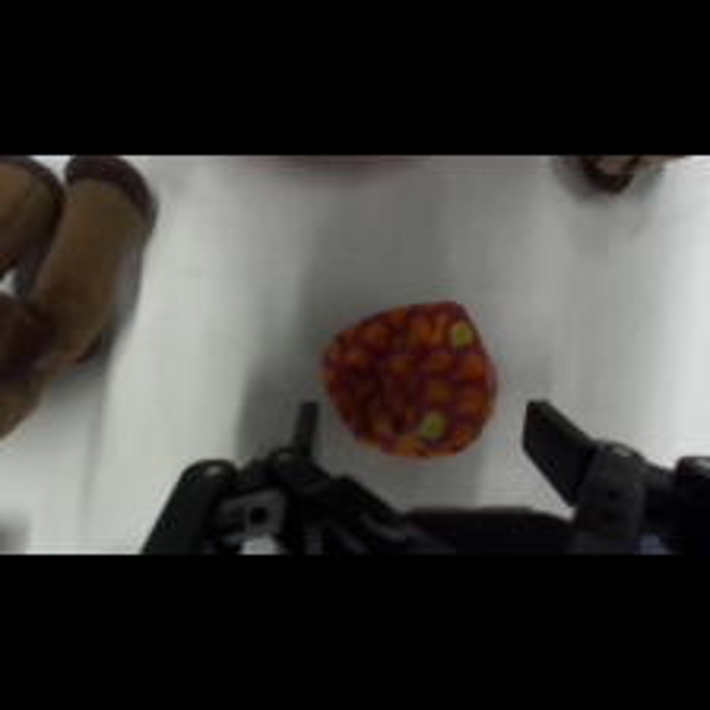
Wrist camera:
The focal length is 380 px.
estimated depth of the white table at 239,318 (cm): 19.0
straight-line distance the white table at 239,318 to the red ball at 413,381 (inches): 3.7
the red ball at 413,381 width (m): 0.064
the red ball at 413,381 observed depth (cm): 15.1
